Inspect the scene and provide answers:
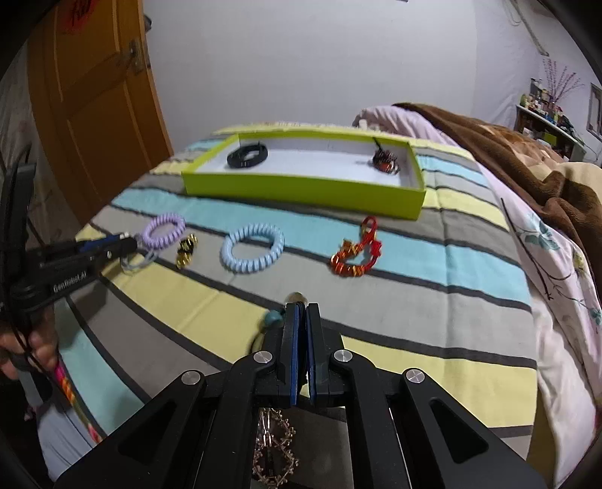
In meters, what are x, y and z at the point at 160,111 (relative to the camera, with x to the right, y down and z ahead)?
(-0.624, -0.631, 0.755)

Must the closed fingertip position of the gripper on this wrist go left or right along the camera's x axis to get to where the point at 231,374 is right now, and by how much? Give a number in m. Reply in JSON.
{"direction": "left", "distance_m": 0.022}

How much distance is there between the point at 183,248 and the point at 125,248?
0.208 feet

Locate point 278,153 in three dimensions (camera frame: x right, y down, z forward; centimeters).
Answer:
(-3.3, -15.3, 33.3)

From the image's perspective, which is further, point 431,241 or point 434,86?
point 434,86

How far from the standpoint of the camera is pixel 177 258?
0.19m

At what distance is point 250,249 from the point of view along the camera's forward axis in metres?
0.19

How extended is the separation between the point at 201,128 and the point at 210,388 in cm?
143.5

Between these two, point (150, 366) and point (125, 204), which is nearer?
point (150, 366)

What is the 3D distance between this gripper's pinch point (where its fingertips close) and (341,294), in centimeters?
4.0

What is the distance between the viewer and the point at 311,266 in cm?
17.6

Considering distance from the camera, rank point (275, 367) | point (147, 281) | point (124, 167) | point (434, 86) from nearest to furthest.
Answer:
point (275, 367) < point (147, 281) < point (124, 167) < point (434, 86)

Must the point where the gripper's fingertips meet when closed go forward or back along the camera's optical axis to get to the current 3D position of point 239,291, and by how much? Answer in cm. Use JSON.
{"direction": "forward", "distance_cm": 3.5}

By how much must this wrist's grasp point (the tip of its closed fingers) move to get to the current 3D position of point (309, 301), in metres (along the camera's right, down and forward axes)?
(0.006, -0.004, 0.026)

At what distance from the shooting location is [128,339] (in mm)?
134

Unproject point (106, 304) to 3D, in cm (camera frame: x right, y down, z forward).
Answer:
(-18.0, 4.9, 15.7)

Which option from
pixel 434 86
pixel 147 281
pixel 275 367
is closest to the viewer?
pixel 275 367

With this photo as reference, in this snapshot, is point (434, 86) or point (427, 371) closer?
point (427, 371)

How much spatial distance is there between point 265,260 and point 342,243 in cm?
6.3

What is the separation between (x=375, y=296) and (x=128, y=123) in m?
1.23

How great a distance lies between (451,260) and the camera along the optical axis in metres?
0.16

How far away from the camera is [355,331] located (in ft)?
0.45

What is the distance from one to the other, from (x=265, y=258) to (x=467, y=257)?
0.17 m

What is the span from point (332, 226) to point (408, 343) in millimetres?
120

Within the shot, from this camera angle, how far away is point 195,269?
183 mm

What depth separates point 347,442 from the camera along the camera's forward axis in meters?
0.09

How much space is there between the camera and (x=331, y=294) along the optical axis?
15.7 centimetres
